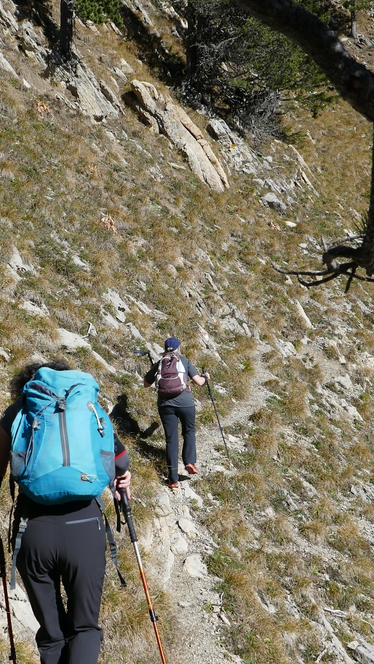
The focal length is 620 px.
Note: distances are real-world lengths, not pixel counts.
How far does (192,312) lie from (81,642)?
11085 millimetres

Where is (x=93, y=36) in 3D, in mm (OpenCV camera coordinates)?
(-3596, -11251, 24072)

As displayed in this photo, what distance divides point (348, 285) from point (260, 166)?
2456 cm

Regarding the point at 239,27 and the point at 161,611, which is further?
the point at 239,27

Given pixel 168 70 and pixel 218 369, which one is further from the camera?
pixel 168 70

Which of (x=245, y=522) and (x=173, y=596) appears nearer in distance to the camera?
(x=173, y=596)

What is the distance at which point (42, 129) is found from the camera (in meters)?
16.3

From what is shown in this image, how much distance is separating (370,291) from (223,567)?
52.2 ft

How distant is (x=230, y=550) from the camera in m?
8.07

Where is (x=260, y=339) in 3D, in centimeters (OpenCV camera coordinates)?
(184, 22, 1568)

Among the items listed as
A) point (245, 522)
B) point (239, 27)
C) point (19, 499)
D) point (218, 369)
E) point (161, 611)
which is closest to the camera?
point (19, 499)

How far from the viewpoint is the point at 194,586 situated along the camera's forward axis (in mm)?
7218

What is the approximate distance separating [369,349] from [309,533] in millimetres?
9885

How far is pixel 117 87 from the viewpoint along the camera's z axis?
2206 cm

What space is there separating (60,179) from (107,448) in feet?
39.7

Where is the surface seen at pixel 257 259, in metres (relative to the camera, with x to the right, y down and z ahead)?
(2.17, -2.22, 19.41)

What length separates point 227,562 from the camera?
306 inches

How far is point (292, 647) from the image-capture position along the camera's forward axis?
282 inches

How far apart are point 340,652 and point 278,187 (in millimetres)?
20631

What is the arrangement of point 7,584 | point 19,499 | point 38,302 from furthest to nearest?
point 38,302
point 7,584
point 19,499

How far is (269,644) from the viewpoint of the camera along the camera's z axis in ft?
22.6

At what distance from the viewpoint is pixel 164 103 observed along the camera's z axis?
2272 centimetres

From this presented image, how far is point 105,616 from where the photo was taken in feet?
19.4
